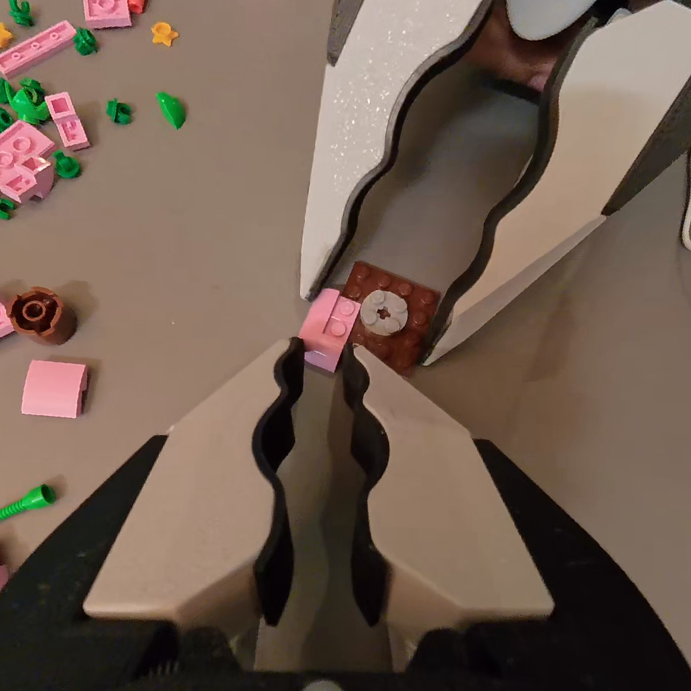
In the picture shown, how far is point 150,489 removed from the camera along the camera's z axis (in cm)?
7.9

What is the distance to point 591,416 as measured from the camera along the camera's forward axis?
161 millimetres

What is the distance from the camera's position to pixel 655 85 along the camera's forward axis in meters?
0.114

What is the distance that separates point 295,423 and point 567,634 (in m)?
0.102

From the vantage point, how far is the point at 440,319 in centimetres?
14.6

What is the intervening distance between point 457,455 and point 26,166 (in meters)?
0.169

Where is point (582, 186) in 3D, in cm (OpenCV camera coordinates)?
(5.9, -3.8, 12.3)

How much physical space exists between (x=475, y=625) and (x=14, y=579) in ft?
0.218

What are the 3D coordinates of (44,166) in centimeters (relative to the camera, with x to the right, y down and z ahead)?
(-10.2, -5.8, 16.1)

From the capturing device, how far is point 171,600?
0.198ft

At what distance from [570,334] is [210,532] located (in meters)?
0.147

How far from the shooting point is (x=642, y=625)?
60 mm

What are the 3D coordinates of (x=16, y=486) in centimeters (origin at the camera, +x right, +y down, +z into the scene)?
(-9.9, 4.4, 13.1)

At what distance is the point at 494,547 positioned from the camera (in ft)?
0.231

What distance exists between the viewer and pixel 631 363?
16.9 cm

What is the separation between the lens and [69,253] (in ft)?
0.523
